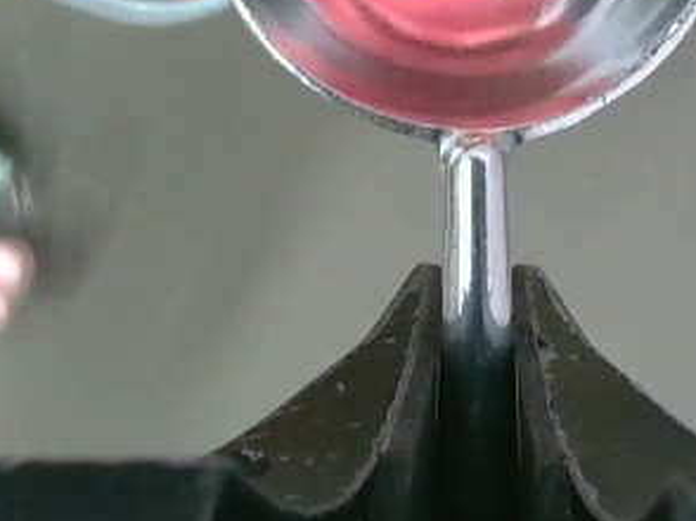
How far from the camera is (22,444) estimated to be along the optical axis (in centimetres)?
32.5

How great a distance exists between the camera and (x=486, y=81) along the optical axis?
122 mm

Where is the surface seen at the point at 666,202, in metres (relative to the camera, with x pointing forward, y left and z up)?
(0.273, -0.097, 0.017)

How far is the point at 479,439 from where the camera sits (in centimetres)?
10.8

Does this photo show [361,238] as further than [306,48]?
Yes

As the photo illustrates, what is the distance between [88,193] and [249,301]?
5.7 centimetres

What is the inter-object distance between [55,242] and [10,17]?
67 mm

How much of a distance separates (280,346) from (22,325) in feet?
0.26

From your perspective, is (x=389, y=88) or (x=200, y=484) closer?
(x=200, y=484)

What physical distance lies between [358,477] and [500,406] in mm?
39

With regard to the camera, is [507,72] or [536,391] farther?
[507,72]

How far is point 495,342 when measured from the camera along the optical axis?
113 mm

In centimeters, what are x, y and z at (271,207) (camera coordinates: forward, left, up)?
(28.4, 2.2, 1.6)

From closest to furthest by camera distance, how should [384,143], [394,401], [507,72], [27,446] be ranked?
[394,401] < [507,72] < [384,143] < [27,446]

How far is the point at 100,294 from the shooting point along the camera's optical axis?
0.30m

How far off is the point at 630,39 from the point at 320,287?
18.5cm

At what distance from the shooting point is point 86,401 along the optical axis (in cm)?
31.7

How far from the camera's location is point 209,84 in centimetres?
27.0

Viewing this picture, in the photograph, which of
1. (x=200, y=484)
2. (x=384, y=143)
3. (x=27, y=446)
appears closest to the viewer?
(x=200, y=484)

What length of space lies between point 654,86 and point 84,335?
0.624 feet

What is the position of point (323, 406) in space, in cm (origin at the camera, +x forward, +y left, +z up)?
(9.6, 0.2, -1.4)

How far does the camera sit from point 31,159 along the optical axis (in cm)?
28.4

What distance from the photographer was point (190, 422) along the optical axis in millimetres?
318
